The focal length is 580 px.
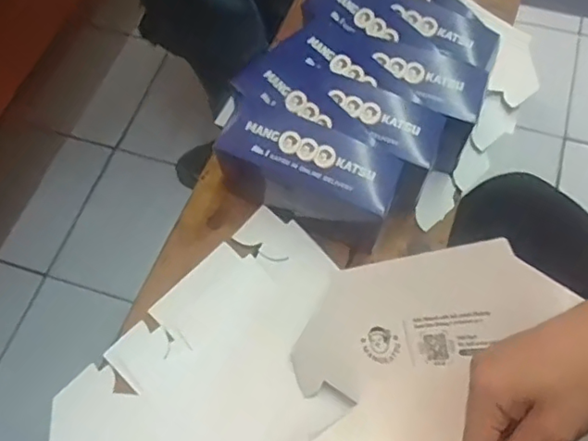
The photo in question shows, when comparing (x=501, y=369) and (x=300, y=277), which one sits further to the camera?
(x=300, y=277)

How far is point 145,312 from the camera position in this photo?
611mm

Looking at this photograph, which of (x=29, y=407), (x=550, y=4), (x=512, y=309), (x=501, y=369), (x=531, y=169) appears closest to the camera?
(x=501, y=369)

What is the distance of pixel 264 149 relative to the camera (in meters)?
0.561

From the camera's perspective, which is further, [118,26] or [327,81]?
[118,26]

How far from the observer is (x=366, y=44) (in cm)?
59.9

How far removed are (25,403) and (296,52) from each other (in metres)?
0.867

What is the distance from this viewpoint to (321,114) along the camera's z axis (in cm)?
56.3

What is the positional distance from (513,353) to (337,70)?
1.134 ft

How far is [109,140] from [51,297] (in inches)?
15.67

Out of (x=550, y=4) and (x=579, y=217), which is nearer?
(x=579, y=217)

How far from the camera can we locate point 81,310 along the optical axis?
3.777 ft

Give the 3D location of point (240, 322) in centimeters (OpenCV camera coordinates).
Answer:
(-5.6, 10.7, 60.8)

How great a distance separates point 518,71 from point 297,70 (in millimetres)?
294

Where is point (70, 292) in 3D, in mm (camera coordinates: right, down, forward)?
(-436, 140, 1150)

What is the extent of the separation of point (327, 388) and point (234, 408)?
0.314ft

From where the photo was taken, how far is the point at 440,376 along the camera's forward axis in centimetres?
47.7

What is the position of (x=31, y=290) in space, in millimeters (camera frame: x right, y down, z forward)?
(-503, 134, 1132)

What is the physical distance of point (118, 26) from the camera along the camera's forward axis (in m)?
1.313

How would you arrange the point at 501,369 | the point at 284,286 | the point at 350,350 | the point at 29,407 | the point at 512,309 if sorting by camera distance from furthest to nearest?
1. the point at 29,407
2. the point at 284,286
3. the point at 350,350
4. the point at 512,309
5. the point at 501,369

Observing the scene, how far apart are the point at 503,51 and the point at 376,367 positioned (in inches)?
16.72

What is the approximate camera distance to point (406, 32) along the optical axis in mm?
599

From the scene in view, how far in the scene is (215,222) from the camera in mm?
663
